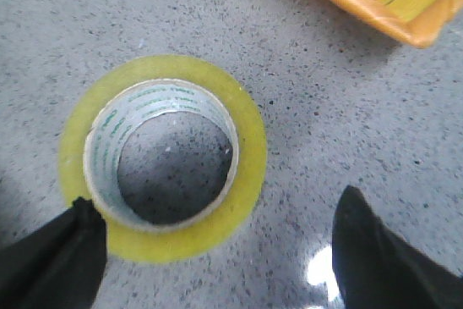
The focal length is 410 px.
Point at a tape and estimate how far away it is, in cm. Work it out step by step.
Location: (151, 86)
Edges: (98, 81), (232, 232)
Apparent size = sqrt((232 - 98)^2 + (232 - 81)^2) = 202 px
Physical size: about 11.0 cm
Distance from the camera = focal length * physical size / apparent size = 410 * 11.0 / 202 = 22.3 cm
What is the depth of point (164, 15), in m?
0.293
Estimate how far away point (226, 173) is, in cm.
26.1
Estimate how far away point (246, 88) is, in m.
0.275
